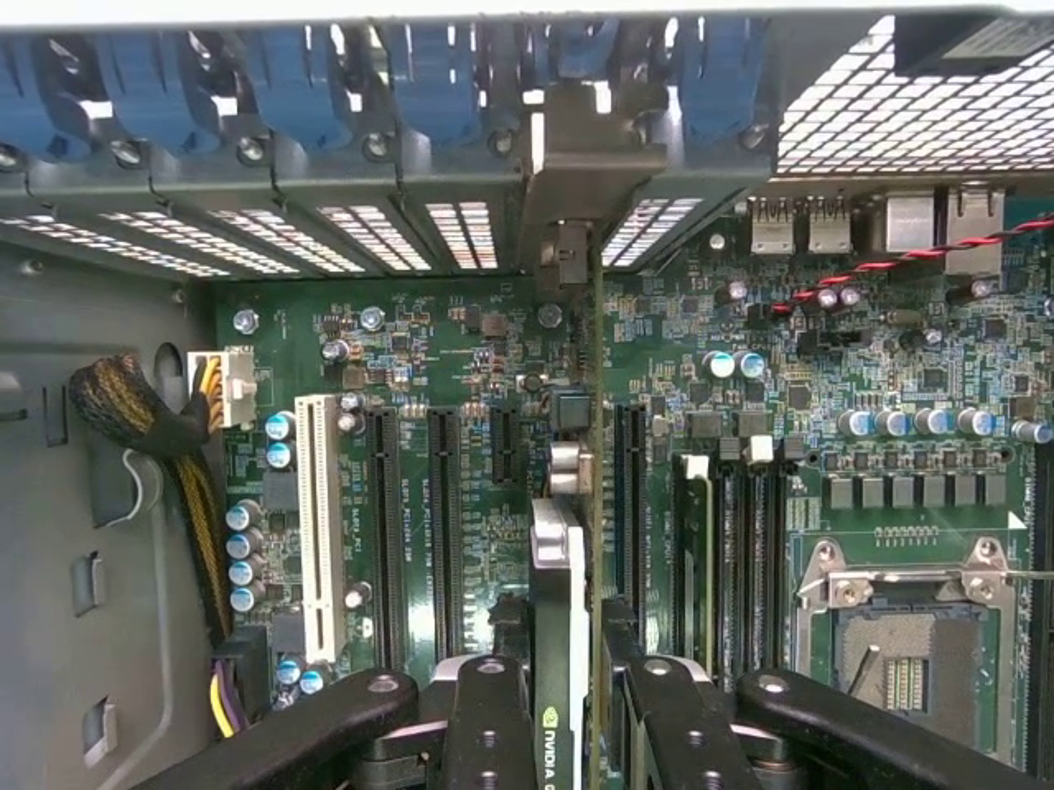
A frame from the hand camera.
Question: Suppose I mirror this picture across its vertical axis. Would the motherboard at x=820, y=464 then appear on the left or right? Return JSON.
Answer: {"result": "left"}

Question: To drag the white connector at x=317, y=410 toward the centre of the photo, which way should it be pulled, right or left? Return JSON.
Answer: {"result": "right"}

